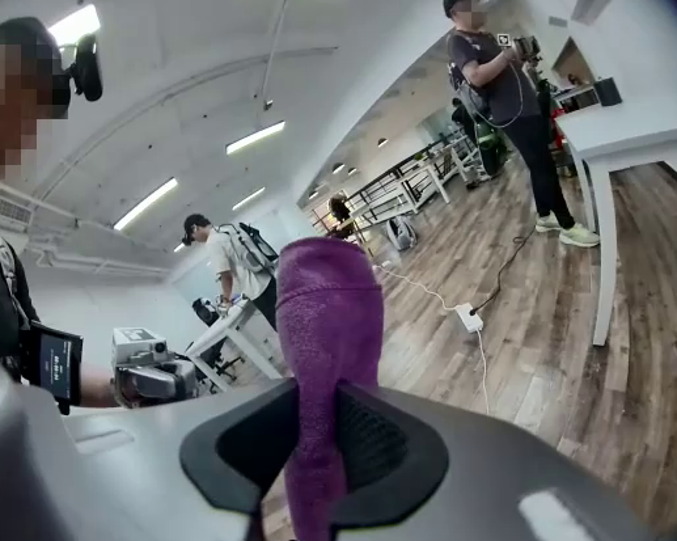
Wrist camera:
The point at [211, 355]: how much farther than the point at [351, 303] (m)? Along the viewing axis, the point at [211, 355] lies beyond the point at [351, 303] by 2.11 metres.
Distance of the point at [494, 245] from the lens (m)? From the lens, the point at [494, 245] is about 1.45 metres away.
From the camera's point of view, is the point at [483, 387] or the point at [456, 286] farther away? Comparing the point at [456, 286] with the point at [483, 387], the object at greater depth is the point at [456, 286].
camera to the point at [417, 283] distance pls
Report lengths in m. In this image, the depth of the point at [417, 283] is roughly 1.73 metres.
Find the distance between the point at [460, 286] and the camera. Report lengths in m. The point at [460, 286] has a depth from the camera of 1.34 metres.
